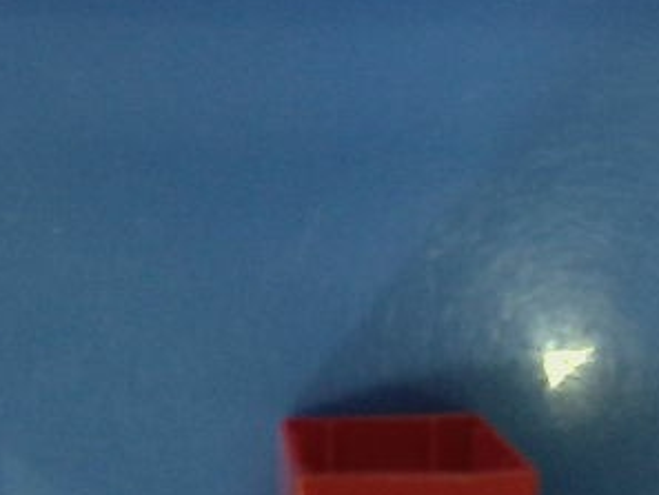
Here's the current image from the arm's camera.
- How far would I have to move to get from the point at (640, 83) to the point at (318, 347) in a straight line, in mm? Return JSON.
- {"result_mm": 65}
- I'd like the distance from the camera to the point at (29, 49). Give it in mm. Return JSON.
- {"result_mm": 152}
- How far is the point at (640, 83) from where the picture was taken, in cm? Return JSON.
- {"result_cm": 16.1}
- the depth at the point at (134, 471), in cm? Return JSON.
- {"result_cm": 15.8}
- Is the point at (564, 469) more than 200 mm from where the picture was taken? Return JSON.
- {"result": false}
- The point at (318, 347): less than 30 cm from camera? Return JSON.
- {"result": true}
